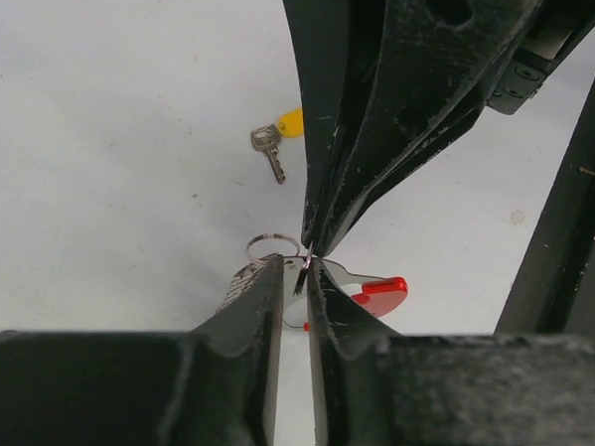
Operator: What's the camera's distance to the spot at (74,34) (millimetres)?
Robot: Estimated at 357 millimetres.
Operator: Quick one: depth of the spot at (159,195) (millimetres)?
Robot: The camera is 310 millimetres from the spot at (159,195).
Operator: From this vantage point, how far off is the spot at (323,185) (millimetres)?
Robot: 126 millimetres.
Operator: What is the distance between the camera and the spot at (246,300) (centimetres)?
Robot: Estimated at 10 centimetres.
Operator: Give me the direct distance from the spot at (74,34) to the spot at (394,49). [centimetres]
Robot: Best guess: 39 centimetres.
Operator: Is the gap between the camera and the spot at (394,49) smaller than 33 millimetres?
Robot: no
